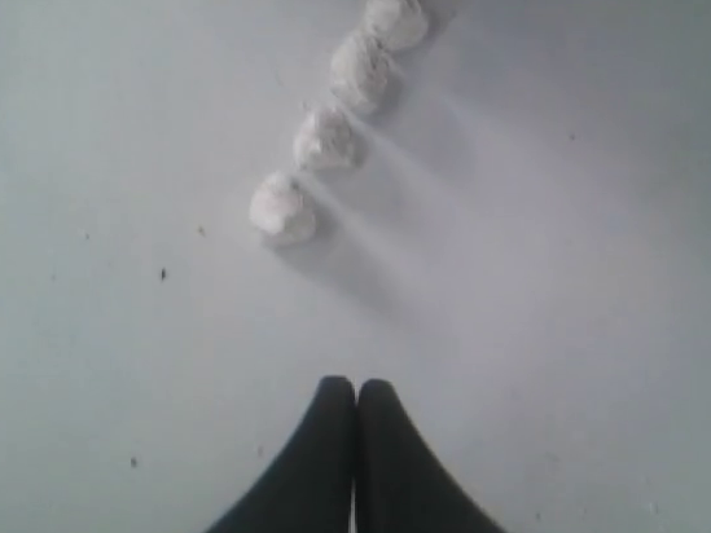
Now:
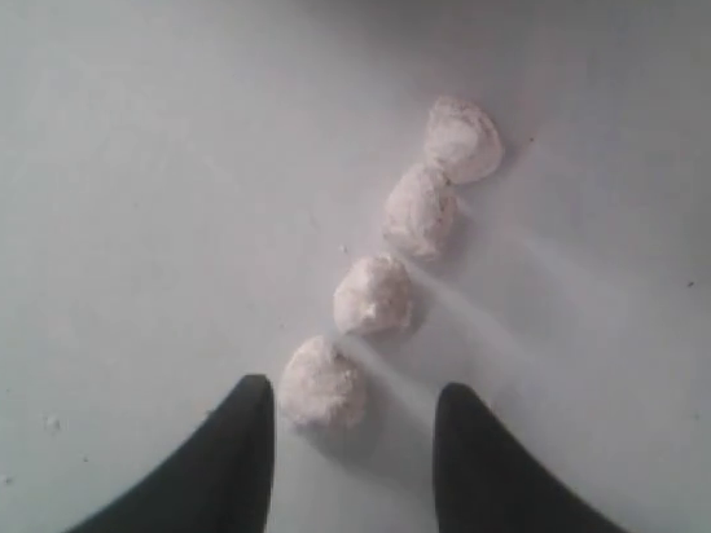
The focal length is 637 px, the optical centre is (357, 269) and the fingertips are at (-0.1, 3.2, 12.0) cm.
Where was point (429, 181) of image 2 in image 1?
[363, 44]
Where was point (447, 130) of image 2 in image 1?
[379, 1]
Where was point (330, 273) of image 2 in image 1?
[290, 122]
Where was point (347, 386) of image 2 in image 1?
[300, 207]
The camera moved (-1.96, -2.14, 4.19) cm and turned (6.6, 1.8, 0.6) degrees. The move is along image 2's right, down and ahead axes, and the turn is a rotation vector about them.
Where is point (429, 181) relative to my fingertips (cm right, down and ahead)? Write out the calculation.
Match in image 1: (363, 44)
Lens distortion: small
Corrected for the turn = (363, 44) rotated by (-6.6, -1.8, -0.6) degrees = (341, 124)
Shift in x = 341 - 429 = -88 px
Pixels from centre = 341 - 357 = -16 px
Depth = (focal length * move right - pixels from centre * move ahead) / shift = (637 * (-1.96) - (-16) * 4.19) / (-88) = (-1248.52 - (-67.04)) / (-88) = -1181.48 / (-88) = 13.4 cm
Right of the camera = (x - centre x) * depth / focal length = (429 - 357) * 13.4 / 637 = 1.5 cm
Down from the camera = (y - centre y) * depth / focal length = (181 - 269) * 13.4 / 637 = -1.9 cm
From the fingertips = (right, down, depth) - fingertips = (1.5, -1.9, 13.4) - (-0.1, 3.2, 12.0) = (1.6, -5.1, 1.4) cm
If I closed now, would that point be between the fingertips? no
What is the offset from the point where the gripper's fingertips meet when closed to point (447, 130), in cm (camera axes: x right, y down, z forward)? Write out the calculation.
Match in image 1: (379, 1)
Lens distortion: small
Corrected for the turn = (379, 1) rotated by (-6.6, -1.8, -0.6) degrees = (356, 84)
Shift in x = 356 - 447 = -91 px
Pixels from centre = 356 - 357 = -1 px
Depth = (focal length * move right - pixels from centre * move ahead) / shift = (637 * (-1.96) - (-1) * 4.19) / (-91) = (-1248.52 - (-4.19)) / (-91) = -1244.33 / (-91) = 13.7 cm
Right of the camera = (x - centre x) * depth / focal length = (447 - 357) * 13.7 / 637 = 1.9 cm
Down from the camera = (y - centre y) * depth / focal length = (130 - 269) * 13.7 / 637 = -3.0 cm
From the fingertips = (right, down, depth) - fingertips = (1.9, -3.0, 13.7) - (-0.1, 3.2, 12.0) = (2.0, -6.2, 1.7) cm
If I closed now, would that point be between the fingertips? no
